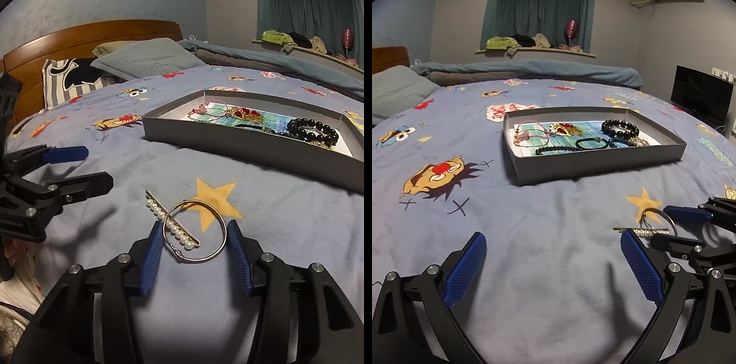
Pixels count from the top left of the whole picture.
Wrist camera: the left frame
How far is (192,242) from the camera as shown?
11.4cm

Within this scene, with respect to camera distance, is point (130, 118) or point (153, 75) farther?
point (153, 75)

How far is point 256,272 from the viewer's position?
6.7 centimetres

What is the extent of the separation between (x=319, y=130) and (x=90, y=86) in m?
0.973

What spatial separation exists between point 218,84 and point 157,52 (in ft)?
2.054

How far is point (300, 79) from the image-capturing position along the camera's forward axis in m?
0.755

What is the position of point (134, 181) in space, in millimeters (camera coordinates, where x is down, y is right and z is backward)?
(-1, -46, -164)

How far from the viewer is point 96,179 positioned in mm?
119

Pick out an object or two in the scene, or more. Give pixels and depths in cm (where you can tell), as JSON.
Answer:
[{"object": "pillow", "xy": [148, 57], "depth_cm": 76.2}, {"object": "pearl hair pin", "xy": [168, 221], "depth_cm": 12.7}, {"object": "silver wire bangle", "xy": [218, 221]}]

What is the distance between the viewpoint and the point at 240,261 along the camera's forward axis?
3.20 inches

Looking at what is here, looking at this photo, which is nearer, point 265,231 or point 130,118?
point 265,231

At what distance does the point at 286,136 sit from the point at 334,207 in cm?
12.9

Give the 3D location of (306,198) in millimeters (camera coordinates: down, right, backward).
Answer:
(13, 105, -117)

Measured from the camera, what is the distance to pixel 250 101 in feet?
0.944

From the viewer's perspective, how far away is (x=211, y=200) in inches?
5.40

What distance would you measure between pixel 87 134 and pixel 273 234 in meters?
0.292

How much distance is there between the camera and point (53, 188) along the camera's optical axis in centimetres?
8.9

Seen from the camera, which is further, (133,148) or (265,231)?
(133,148)
